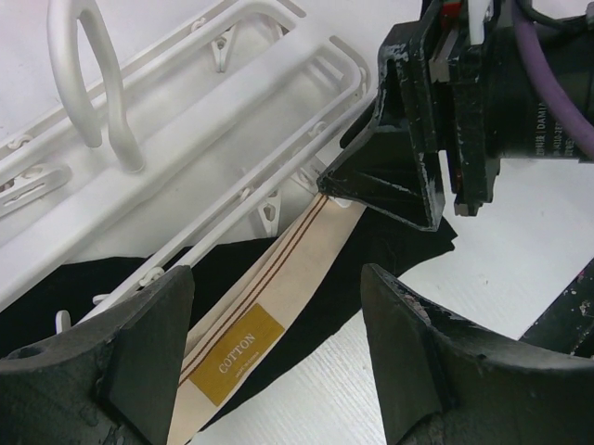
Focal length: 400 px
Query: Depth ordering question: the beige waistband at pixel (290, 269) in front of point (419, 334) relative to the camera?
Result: no
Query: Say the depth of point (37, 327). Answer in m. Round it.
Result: The camera is 0.22 m from point (37, 327).
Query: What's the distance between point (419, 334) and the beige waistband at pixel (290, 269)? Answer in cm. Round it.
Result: It's about 16 cm.
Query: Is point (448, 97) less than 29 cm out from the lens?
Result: yes
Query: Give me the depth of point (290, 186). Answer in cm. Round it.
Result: The depth is 29 cm.
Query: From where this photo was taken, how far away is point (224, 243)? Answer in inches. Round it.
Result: Looks like 10 in.
